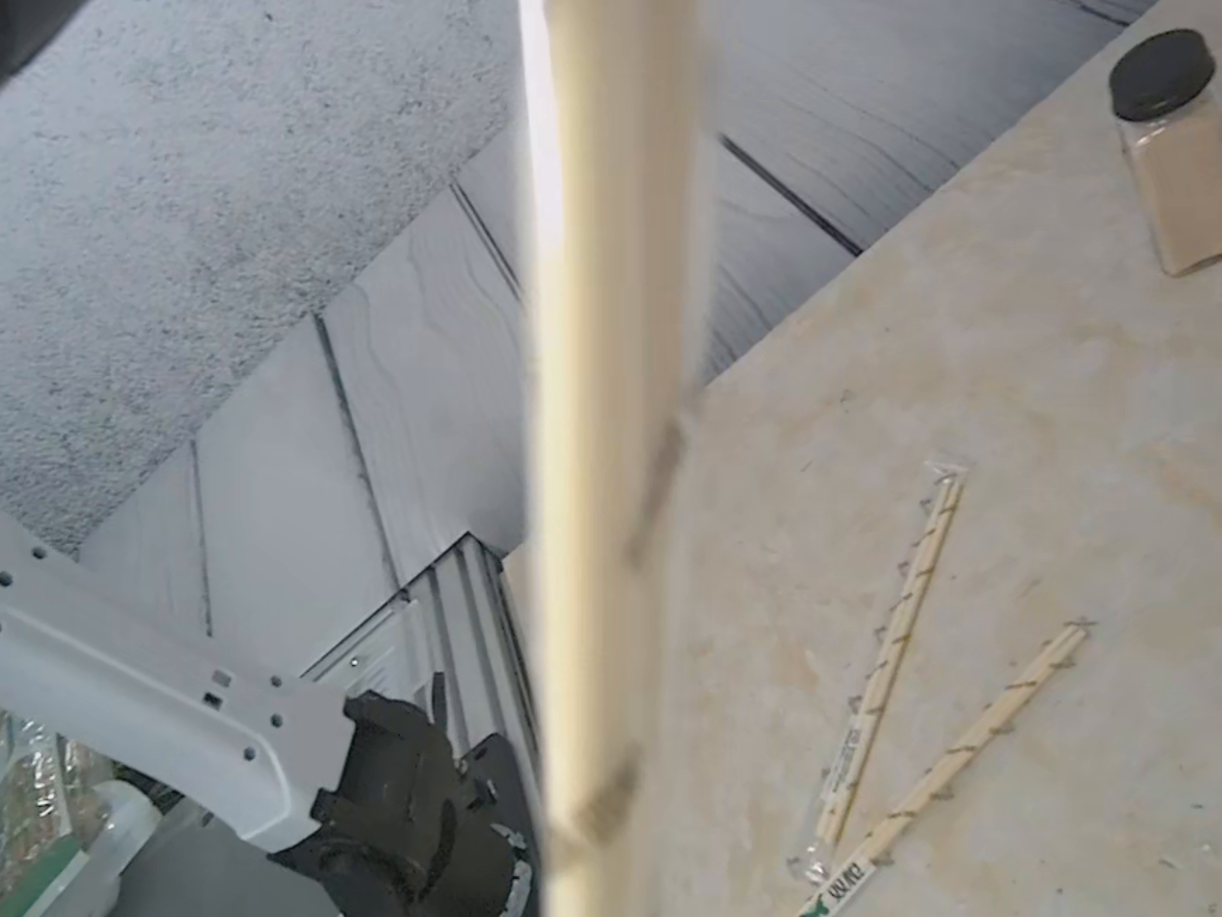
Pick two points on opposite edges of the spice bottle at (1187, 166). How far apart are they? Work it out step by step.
Actual size ~ 10.7 cm
Edges: (1149, 37), (1214, 257)
Size in the image = sqrt((1214 - 1149)**2 + (257 - 37)**2) = 229 px
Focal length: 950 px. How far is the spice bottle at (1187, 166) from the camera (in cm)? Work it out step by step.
Distance = focal length * actual size / size in the image = 950 * 10.7 / 229 = 44.4 cm
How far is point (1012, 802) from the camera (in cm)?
39.1
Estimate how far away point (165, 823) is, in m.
0.760
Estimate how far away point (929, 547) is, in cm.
48.3
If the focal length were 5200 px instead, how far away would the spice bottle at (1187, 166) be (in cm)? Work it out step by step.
Distance = focal length * actual size / size in the image = 5200 * 10.7 / 229 = 243.0 cm
